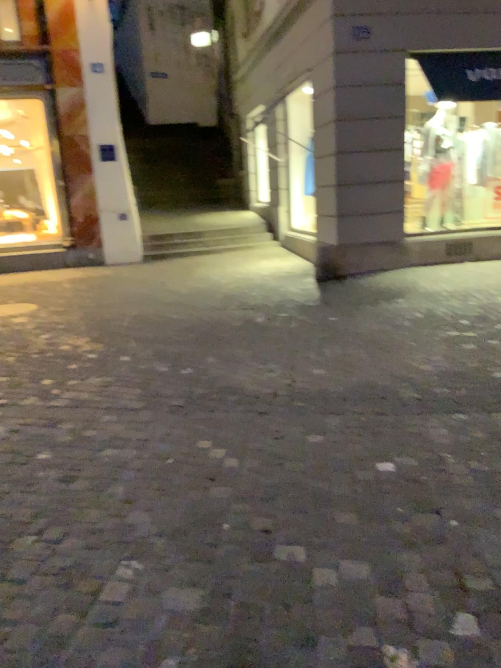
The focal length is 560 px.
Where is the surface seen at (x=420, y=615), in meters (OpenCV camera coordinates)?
(0.51, 0.86, 1.65)

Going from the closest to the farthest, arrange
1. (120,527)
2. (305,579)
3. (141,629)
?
(141,629) → (305,579) → (120,527)

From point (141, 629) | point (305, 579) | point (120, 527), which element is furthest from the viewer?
point (120, 527)

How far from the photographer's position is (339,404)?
330cm

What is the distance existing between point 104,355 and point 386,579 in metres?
3.20

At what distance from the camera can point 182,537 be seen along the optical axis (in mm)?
2072

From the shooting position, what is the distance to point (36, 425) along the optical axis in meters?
3.21

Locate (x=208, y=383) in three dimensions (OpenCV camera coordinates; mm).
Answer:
(-274, 384, 3771)

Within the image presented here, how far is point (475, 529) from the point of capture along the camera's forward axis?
205 centimetres

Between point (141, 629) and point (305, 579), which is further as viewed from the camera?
point (305, 579)

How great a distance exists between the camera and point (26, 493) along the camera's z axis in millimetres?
2469

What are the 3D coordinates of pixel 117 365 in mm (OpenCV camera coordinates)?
(-1002, 294, 4242)

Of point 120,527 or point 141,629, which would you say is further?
point 120,527

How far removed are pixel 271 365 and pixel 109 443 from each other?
1.48m

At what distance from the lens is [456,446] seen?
2697 millimetres

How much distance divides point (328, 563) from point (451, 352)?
2584 mm

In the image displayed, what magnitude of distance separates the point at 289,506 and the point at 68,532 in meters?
0.87

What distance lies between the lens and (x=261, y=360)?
13.7 ft

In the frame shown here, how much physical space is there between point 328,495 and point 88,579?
0.99m

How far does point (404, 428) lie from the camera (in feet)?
9.63

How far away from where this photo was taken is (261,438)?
9.54 feet

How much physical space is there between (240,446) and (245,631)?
124 centimetres
